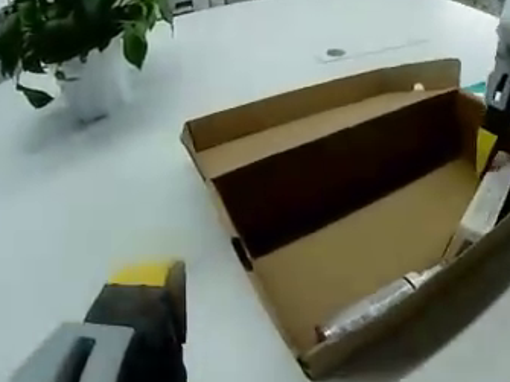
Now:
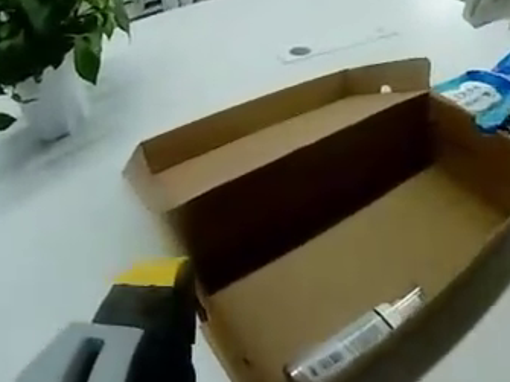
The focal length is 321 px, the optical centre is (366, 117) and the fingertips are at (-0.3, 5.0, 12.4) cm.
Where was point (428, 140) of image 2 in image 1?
[456, 134]
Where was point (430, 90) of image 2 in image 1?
[459, 88]
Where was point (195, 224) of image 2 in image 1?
[236, 196]
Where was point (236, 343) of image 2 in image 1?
[273, 303]
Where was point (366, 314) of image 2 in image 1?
[396, 281]
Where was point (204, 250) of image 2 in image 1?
[246, 219]
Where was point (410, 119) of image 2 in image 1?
[440, 114]
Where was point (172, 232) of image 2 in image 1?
[216, 199]
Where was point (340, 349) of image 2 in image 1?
[371, 310]
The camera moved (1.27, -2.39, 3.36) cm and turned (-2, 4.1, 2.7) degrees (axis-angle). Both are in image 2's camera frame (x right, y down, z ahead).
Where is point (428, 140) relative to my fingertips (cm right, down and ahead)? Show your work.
Match in image 1: (456, 134)
Lens distortion: small
With the camera's turn undone = (456, 134) rotated by (2, -4.1, -2.7) degrees = (432, 119)
Shift in y = 119 - 140 = -21 px
Pixels from centre = 119 - 117 = 2 px
Depth = (focal length · move down - pixels from centre · move ahead) / shift = (321 · (-2.39) - 2 · 3.36) / (-21) = (-767.19 - 6.72) / (-21) = -773.91 / (-21) = 36.9 cm
Right of the camera = (x - centre x) · depth / focal length = (428 - 366) · 36.9 / 321 = 7.1 cm
Down from the camera = (y - centre y) · depth / focal length = (140 - 117) · 36.9 / 321 = 2.6 cm
From the fingertips = (right, down, depth) - fingertips = (7.1, 2.6, 36.9) - (-0.3, 5.0, 12.4) = (7.4, -2.4, 24.5) cm
Would closing now pinch that exact spot? no
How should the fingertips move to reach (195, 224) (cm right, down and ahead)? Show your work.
Match in image 1: (236, 196)
Lens distortion: too large to triangulate
Depth by eye ≈ 20.9 cm
Right of the camera ≈ -13.0 cm
Down from the camera ≈ 8.1 cm
From the fingertips = (right, down, depth) - fingertips = (-13.0, 8.1, 20.9) - (-0.3, 5.0, 12.4) = (-12.7, 3.1, 8.5) cm
Would closing now pinch that exact spot? no
